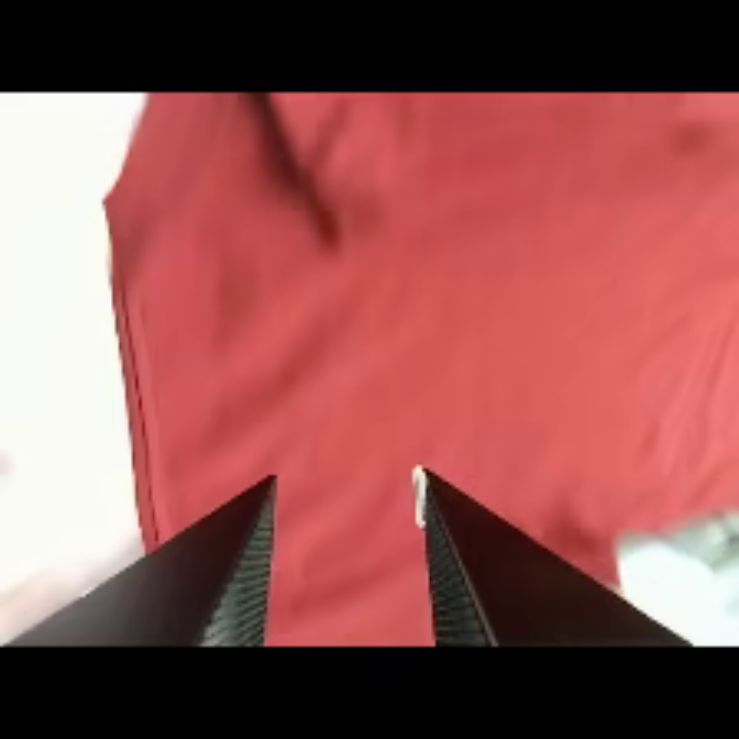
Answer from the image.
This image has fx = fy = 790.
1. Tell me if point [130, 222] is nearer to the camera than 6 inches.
No.
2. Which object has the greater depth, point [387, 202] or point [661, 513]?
Point [661, 513].
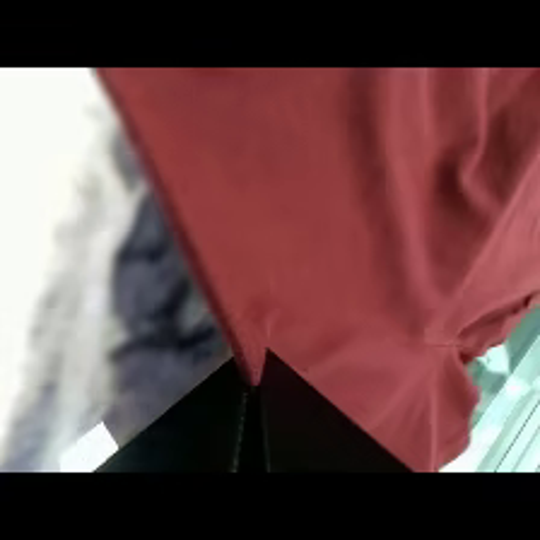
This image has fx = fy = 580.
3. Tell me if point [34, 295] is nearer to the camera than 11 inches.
Yes.
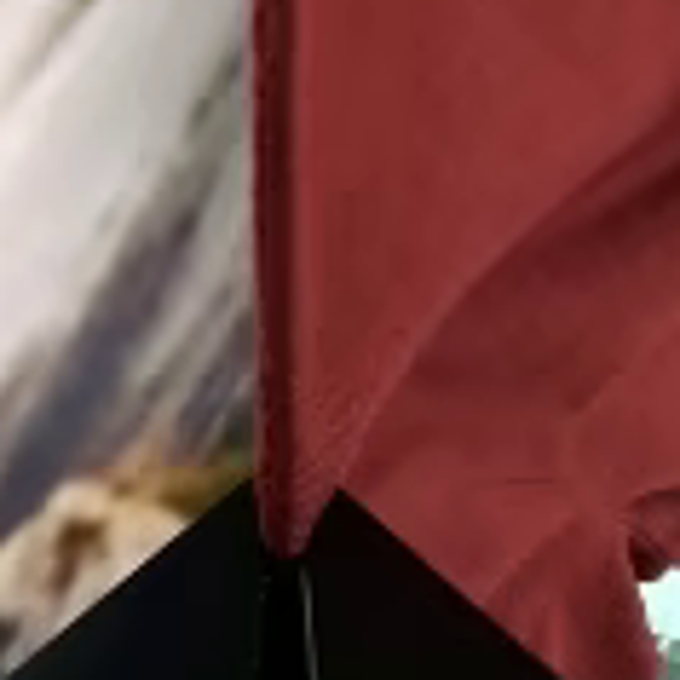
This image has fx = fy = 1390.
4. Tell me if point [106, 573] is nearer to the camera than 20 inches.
Yes.
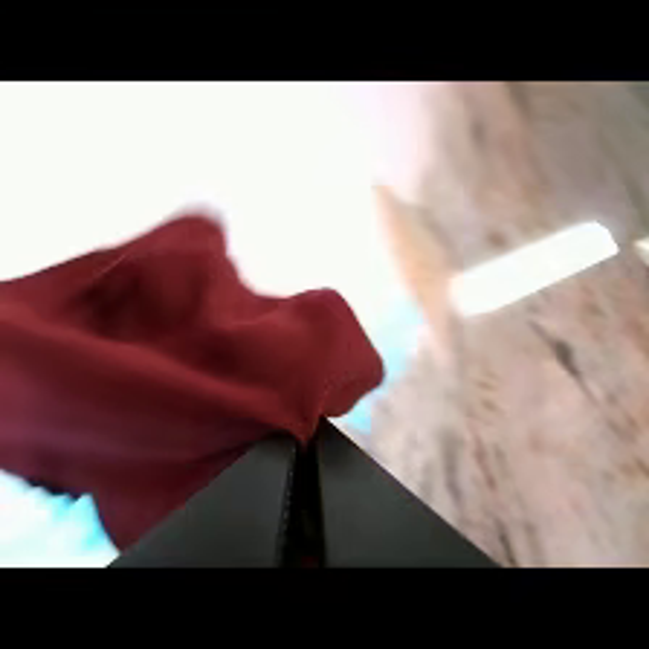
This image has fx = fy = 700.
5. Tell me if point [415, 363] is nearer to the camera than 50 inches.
Yes.
